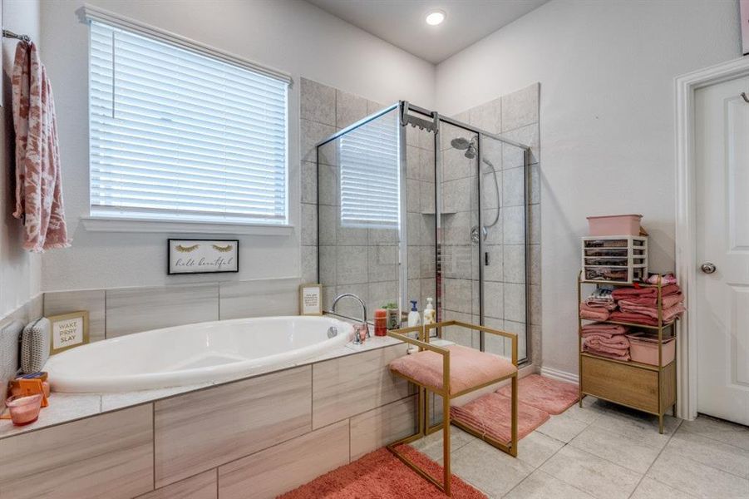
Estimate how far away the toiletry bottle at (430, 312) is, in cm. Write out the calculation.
Endpoints: (429, 297), (429, 324)
Actual size ≈ 16.8 cm
Size in pixels = 324 - 297 = 27 px
Focal length ≈ 350 px
Distance = focal length · actual size / size in pixels = 350 · 16.8 / 27 = 217.8 cm
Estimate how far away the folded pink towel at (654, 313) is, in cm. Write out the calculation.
Endpoints: (620, 311), (684, 308)
Actual size ≈ 35.3 cm
Size in pixels = √((684 - 620)² + (311 - 308)²) = 64 px
Distance = focal length · actual size / size in pixels = 350 · 35.3 / 64 = 193.0 cm
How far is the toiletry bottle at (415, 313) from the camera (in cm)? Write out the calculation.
Endpoints: (414, 300), (414, 326)
Actual size ≈ 15.7 cm
Size in pixels = 326 - 300 = 26 px
Distance = focal length · actual size / size in pixels = 350 · 15.7 / 26 = 211.3 cm
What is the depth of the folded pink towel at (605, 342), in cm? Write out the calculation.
Endpoints: (582, 340), (628, 342)
Actual size ≈ 27.5 cm
Size in pixels = √((628 - 582)² + (342 - 340)²) = 46 px
Distance = focal length · actual size / size in pixels = 350 · 27.5 / 46 = 209.2 cm
